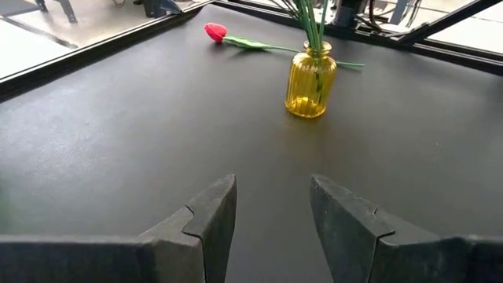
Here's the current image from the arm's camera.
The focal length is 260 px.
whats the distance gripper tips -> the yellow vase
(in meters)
around 0.25 m
